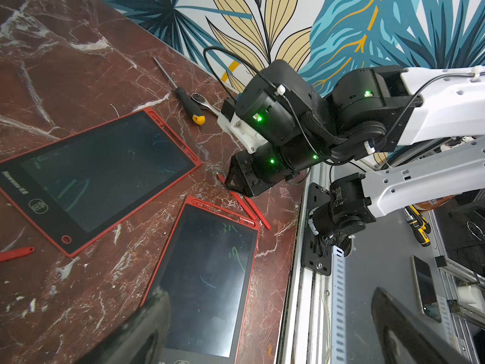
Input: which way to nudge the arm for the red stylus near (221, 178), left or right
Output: Left
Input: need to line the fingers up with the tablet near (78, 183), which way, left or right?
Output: Left
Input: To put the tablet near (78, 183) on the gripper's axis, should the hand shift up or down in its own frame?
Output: Down
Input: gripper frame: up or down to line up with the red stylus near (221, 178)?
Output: Down
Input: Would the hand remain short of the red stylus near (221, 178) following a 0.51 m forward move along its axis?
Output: No
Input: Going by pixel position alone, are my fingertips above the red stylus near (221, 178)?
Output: No
